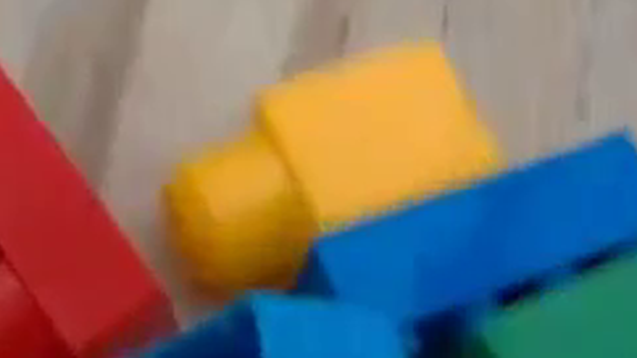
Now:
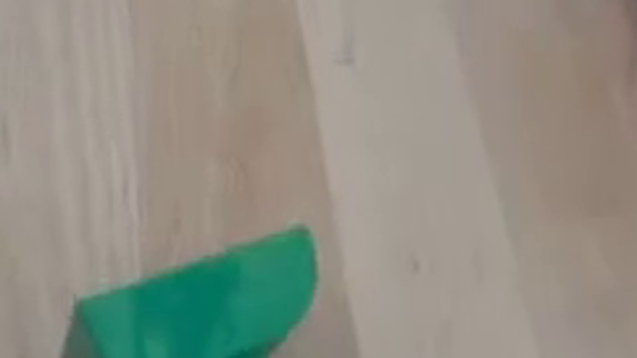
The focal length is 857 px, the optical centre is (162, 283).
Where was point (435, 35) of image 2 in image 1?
out of view
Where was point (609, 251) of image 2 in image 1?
out of view
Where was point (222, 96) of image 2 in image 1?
out of view
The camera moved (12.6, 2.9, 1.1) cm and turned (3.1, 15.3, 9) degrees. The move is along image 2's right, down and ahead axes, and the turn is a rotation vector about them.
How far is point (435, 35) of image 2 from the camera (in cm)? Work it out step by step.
Match in image 1: out of view, so can't triangulate
Depth ≈ 24.3 cm
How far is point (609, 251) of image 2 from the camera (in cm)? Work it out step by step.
Match in image 1: out of view, so can't triangulate
Depth ≈ 21.9 cm
